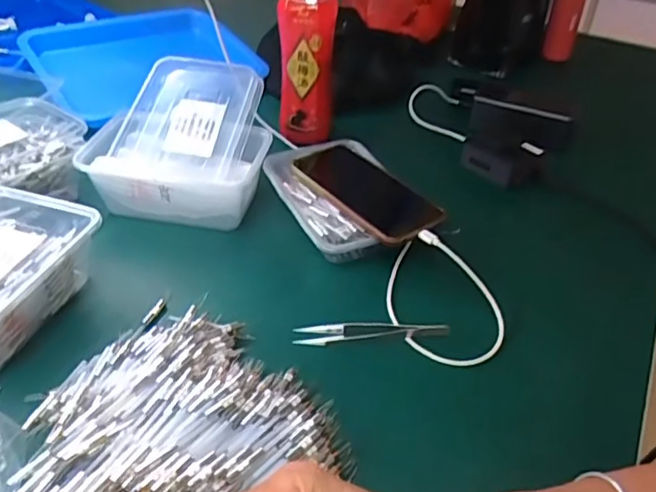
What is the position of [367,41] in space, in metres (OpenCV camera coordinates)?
(0.061, -0.310, 0.880)

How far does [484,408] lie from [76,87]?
0.758 metres

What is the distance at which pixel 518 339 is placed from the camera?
489 mm

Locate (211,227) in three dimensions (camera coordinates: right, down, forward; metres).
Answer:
(-0.117, -0.019, 0.592)

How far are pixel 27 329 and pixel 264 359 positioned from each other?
0.184m

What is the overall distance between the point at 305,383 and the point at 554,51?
832mm

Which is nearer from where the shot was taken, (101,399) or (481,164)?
(101,399)

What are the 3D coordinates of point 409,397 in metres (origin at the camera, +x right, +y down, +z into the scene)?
(0.062, 0.114, 0.436)

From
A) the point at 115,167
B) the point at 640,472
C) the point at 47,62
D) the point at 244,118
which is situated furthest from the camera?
the point at 47,62

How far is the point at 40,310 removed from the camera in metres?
0.470

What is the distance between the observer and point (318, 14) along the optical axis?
0.626 metres

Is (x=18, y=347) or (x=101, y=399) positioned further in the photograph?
(x=18, y=347)

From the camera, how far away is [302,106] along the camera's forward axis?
70.2 cm

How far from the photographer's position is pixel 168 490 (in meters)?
0.358

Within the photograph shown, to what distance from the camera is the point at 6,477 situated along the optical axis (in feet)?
1.231

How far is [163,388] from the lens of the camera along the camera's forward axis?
40.9 cm

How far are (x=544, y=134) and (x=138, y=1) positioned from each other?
4.109ft

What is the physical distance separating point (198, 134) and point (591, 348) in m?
0.432

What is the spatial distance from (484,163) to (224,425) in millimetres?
442

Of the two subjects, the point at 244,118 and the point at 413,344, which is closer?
the point at 413,344

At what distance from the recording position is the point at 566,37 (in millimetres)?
1005

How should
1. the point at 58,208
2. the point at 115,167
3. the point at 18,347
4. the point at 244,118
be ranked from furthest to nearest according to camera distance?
the point at 244,118 > the point at 115,167 > the point at 58,208 > the point at 18,347

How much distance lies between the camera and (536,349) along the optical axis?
0.479 metres
